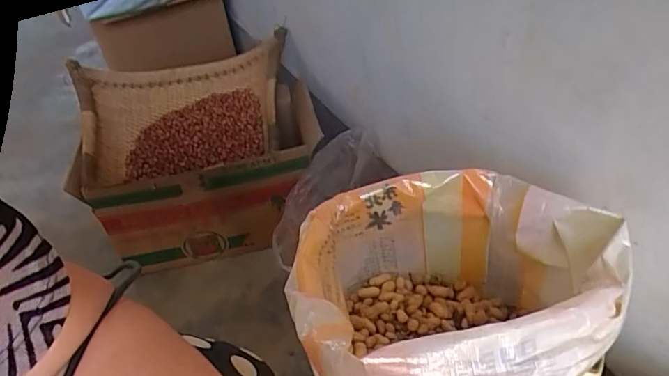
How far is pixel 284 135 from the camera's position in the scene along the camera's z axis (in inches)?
44.47

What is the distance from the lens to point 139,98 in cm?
121.8

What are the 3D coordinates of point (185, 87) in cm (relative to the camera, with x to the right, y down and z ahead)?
(-37.9, -25.7, 124.3)

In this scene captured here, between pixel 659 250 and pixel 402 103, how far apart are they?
0.613 meters

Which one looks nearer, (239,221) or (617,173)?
(617,173)

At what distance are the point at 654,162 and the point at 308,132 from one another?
0.710 meters

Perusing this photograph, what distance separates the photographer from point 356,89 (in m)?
1.095

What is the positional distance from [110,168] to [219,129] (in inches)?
9.95

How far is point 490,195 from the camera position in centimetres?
52.6

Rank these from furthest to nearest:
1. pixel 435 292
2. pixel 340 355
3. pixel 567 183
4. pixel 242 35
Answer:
pixel 242 35
pixel 435 292
pixel 567 183
pixel 340 355

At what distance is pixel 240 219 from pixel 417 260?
1.620 feet

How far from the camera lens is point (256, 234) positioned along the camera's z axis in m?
1.060

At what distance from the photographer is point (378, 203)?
1.776ft

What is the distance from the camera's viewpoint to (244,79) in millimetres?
1225

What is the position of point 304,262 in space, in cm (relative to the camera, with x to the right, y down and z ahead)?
(-3.0, 7.6, 50.0)

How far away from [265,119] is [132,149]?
1.039 feet

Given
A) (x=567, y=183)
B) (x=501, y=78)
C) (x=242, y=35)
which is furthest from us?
(x=242, y=35)

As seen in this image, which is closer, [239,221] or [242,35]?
[239,221]

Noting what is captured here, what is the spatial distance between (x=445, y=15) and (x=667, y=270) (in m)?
0.367

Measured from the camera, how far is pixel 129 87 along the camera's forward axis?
122.2 cm

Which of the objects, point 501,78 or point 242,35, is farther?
point 242,35

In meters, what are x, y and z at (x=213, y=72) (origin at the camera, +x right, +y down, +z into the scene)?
(-0.316, -0.302, 1.276)

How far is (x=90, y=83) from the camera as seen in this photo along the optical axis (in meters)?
1.160
